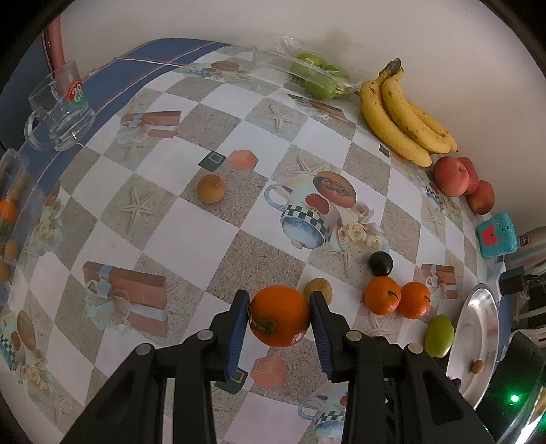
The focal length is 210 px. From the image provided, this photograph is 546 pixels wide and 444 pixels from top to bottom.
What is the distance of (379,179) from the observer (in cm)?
24.1

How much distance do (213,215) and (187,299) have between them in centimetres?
7.7

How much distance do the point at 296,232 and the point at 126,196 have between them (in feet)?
0.57

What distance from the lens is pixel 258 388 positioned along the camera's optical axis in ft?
0.46

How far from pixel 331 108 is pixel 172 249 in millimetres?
304

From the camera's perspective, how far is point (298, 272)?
18.3 centimetres

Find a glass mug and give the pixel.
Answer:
[61,109]

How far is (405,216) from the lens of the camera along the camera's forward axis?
23.4 cm

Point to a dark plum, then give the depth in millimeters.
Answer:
[381,263], 186 millimeters

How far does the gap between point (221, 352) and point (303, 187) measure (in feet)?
0.59

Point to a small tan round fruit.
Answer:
(318,289)

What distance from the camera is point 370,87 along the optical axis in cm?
24.1

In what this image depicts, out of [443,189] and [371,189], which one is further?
[443,189]

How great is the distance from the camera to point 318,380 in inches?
6.05

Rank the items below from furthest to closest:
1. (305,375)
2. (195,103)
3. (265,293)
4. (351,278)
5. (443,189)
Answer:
(443,189) > (195,103) > (351,278) > (305,375) > (265,293)

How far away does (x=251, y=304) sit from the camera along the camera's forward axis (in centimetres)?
11.3

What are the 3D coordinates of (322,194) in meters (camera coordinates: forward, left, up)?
(0.215, -0.048, 0.049)

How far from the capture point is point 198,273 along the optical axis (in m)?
0.16

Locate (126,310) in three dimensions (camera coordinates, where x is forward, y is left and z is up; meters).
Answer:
(0.136, 0.126, -0.059)

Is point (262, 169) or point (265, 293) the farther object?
point (262, 169)
